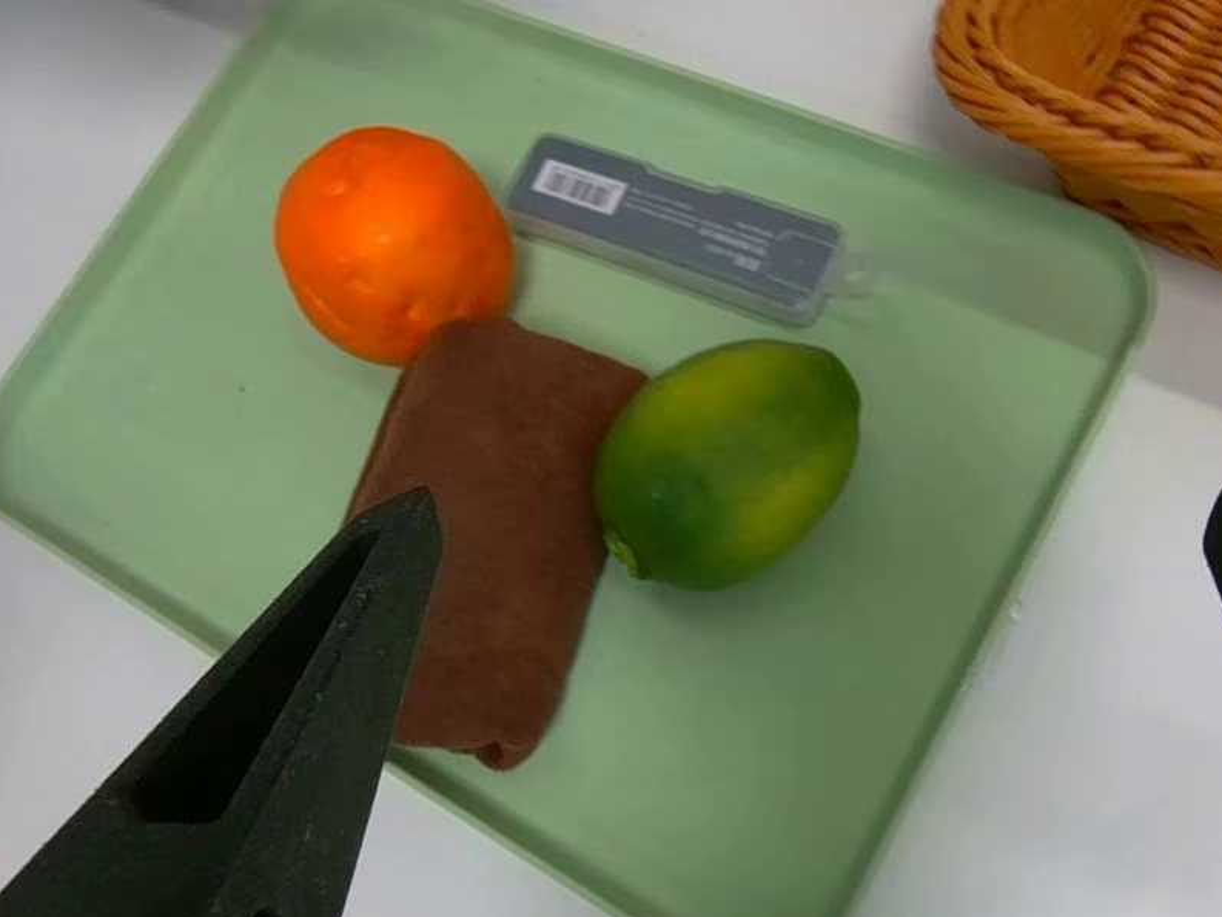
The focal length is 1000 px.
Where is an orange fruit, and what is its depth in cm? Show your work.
Location: (393, 241)
Edges: (293, 291), (486, 188)
Size in pixels = sqrt((486 - 293)^2 + (291 - 188)^2) = 219 px
True size: about 7.0 cm
Depth = focal length * true size / size in pixels = 1000 * 7.0 / 219 = 32.0 cm
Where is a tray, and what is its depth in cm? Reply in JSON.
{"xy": [174, 429], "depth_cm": 38.3}
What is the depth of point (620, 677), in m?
0.325
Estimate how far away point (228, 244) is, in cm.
40.4
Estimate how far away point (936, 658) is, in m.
0.310
